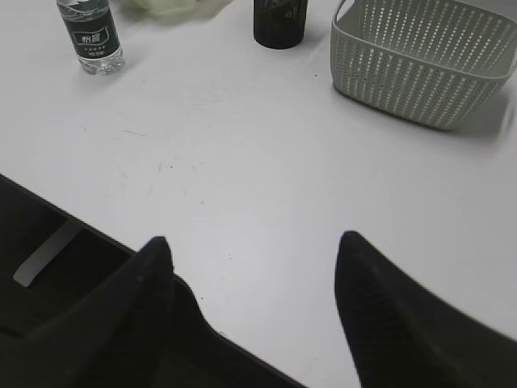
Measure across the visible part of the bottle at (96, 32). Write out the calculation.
Actual size ≈ 5.4 cm
Opposite edges: (71, 40), (114, 28)
Apparent size = sqrt((114 - 71)^2 + (40 - 28)^2) = 45 px
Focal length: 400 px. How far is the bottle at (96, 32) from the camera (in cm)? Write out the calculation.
Depth = focal length * actual size / apparent size = 400 * 5.4 / 45 = 48.0 cm
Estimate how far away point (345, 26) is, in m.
0.51
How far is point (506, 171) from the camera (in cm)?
44.0
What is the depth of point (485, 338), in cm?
6.9
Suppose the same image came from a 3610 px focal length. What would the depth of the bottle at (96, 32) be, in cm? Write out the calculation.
Depth = focal length * actual size / apparent size = 3610 * 5.4 / 45 = 433.2 cm
